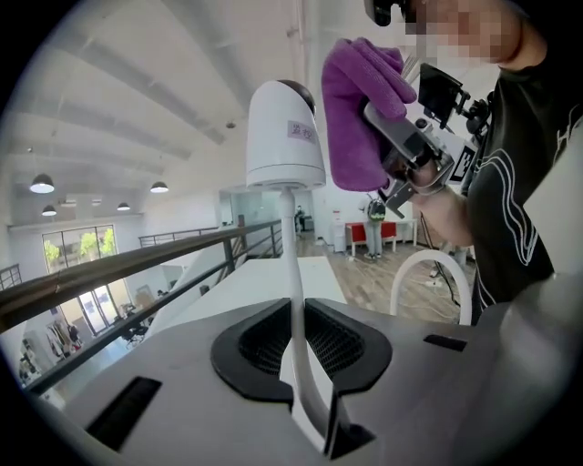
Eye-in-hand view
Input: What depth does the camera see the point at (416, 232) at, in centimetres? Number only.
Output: 328.5
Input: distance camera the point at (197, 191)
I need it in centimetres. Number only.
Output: 449.3
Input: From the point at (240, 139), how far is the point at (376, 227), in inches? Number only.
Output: 192.3
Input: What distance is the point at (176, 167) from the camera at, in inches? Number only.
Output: 169.1
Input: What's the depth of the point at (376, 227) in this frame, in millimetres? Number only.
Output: 2882
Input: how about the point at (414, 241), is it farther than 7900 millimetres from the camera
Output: No.
